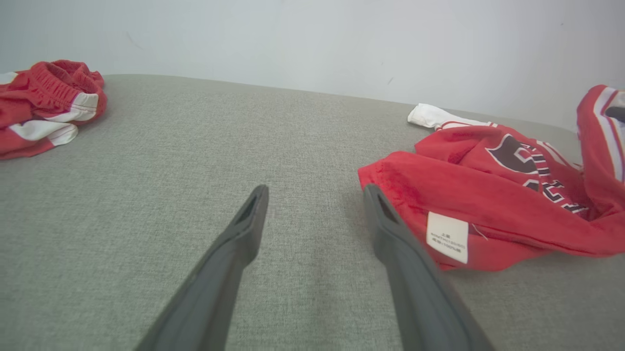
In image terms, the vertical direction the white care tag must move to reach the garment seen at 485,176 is up.
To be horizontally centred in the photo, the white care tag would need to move left.
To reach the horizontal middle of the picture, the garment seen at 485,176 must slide left.
